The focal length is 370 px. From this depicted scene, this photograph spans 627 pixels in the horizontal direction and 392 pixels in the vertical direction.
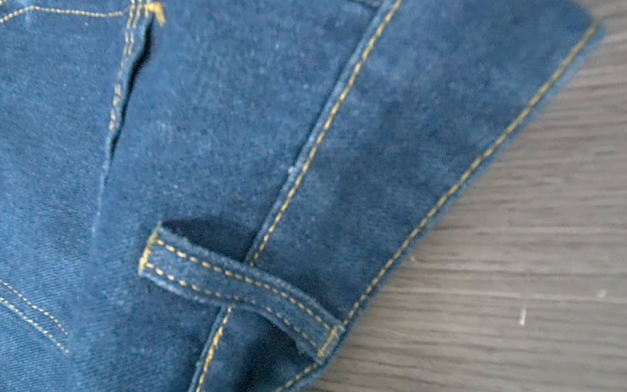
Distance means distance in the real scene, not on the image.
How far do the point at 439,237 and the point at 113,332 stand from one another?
0.336 ft

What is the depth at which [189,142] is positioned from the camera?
0.099 m

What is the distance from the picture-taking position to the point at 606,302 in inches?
4.37

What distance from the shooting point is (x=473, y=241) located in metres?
0.116

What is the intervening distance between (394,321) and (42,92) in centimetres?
15.0

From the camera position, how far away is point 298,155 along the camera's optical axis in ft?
0.345

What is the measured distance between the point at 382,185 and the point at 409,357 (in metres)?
0.049

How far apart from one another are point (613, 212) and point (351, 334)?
7.1 cm

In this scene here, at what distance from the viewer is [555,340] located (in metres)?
0.112

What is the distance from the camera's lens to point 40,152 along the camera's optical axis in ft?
0.413

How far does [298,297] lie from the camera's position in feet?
0.361

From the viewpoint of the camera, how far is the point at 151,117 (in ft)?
0.327

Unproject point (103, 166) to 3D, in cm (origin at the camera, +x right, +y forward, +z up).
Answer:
(-7.5, 11.9, 1.0)

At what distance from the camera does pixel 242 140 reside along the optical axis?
10.2 centimetres

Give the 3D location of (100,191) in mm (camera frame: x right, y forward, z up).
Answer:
(-76, 118, 2)

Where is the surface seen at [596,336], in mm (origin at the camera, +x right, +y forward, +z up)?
(69, 111, -34)

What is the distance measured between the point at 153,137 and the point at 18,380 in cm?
11.7

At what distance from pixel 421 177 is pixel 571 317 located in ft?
0.163
